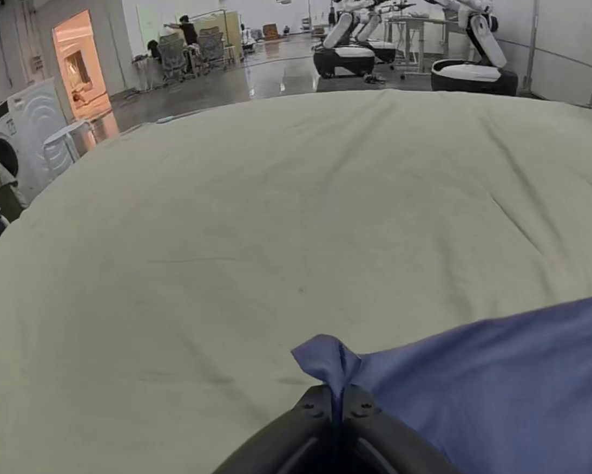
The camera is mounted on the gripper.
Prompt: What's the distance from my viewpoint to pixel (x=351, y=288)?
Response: 22.0 centimetres

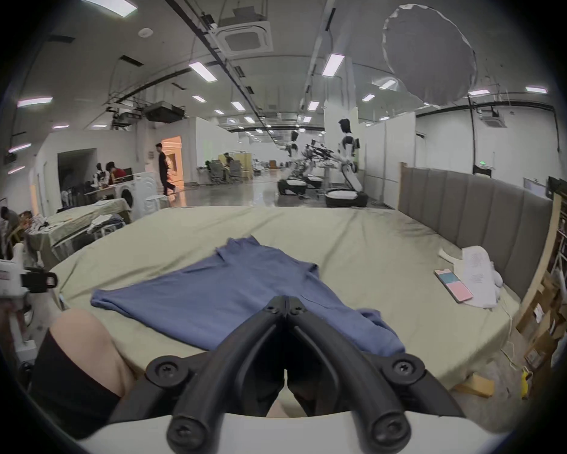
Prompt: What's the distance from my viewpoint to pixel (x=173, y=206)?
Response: 378.2 centimetres

